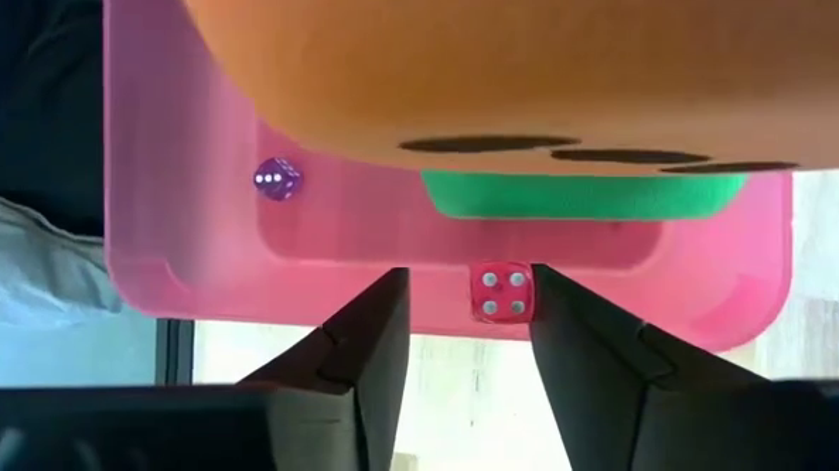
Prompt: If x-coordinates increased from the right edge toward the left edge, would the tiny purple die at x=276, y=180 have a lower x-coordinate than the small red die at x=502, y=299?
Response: no

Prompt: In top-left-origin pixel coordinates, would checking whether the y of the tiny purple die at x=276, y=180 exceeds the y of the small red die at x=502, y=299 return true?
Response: no

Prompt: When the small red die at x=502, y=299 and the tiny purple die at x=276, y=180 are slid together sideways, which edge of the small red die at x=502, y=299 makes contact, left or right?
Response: left

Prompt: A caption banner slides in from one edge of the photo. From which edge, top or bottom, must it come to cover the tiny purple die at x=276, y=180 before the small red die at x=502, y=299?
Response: top

